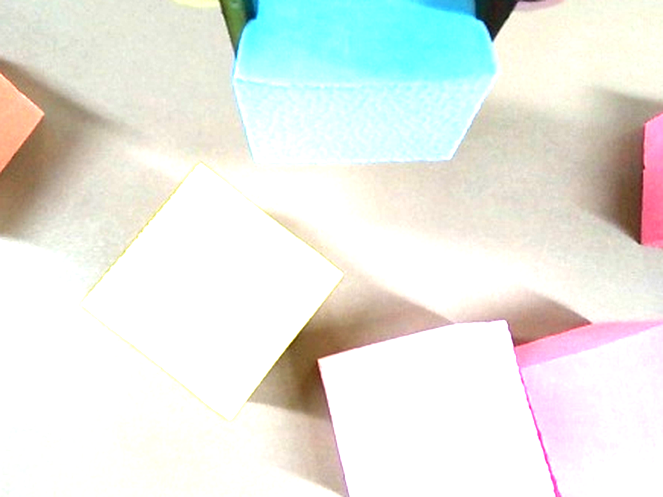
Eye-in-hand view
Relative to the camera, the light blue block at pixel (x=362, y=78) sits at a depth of 12.5 centimetres.
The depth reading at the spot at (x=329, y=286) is 19.6 centimetres.
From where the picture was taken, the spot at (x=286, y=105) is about 13.3 centimetres away.
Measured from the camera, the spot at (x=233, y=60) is 26.9 centimetres away.
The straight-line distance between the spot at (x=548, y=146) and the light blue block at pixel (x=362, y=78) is 17.7 centimetres.
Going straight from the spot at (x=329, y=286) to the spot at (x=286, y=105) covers 7.8 centimetres.
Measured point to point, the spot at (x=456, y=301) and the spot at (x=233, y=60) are 14.9 centimetres apart.
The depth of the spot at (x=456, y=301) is 26.0 centimetres.
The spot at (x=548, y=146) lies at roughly 27.4 centimetres from the camera.
